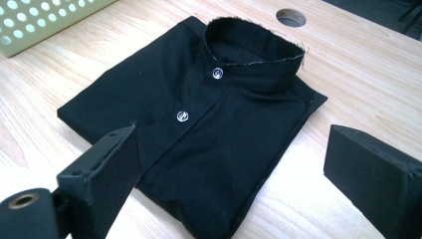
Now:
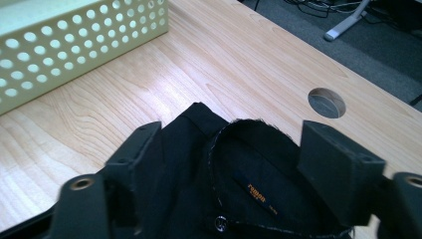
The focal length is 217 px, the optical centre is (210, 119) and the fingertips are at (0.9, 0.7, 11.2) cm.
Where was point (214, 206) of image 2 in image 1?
[211, 63]
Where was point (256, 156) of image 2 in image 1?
[238, 49]
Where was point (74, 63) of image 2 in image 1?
[76, 5]
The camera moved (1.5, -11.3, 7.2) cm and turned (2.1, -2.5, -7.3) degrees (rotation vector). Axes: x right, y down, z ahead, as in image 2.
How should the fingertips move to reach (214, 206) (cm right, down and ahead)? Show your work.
In image 1: (211, 63)
Lens distortion: small
Corrected for the turn = (211, 63) rotated by (-2.1, 2.5, 7.3) degrees = (227, 72)
Parallax in y = 72 - 206 = -134 px
Pixels from centre = 72 - 119 = -47 px
Depth = (focal length · move down - pixels from centre · move ahead) / parallax = (217 · (-11.3) - (-47) · 7.2) / (-134) = (-2452.1 - (-338.4)) / (-134) = -2113.7 / (-134) = 15.8 cm
Right of the camera = (x - centre x) · depth / focal length = (214 - 210) · 15.8 / 217 = 0.3 cm
Down from the camera = (y - centre y) · depth / focal length = (206 - 119) · 15.8 / 217 = 6.3 cm
Offset = (right, down, depth) - fingertips = (0.3, 6.3, 15.8) - (0.9, 0.7, 11.2) = (-0.6, 5.6, 4.6) cm
Between the fingers? no
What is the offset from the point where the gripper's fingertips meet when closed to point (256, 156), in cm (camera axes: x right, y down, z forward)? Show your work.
In image 1: (238, 49)
Lens distortion: small
Corrected for the turn = (238, 49) rotated by (-2.1, 2.5, 7.3) degrees = (255, 62)
Parallax in y = 62 - 156 = -94 px
Pixels from centre = 62 - 119 = -57 px
Depth = (focal length · move down - pixels from centre · move ahead) / parallax = (217 · (-11.3) - (-57) · 7.2) / (-94) = (-2452.1 - (-410.4)) / (-94) = -2041.7 / (-94) = 21.7 cm
Right of the camera = (x - centre x) · depth / focal length = (256 - 210) · 21.7 / 217 = 4.6 cm
Down from the camera = (y - centre y) · depth / focal length = (156 - 119) · 21.7 / 217 = 3.7 cm
Offset = (right, down, depth) - fingertips = (4.6, 3.7, 21.7) - (0.9, 0.7, 11.2) = (3.7, 3.0, 10.5) cm
Between the fingers? no
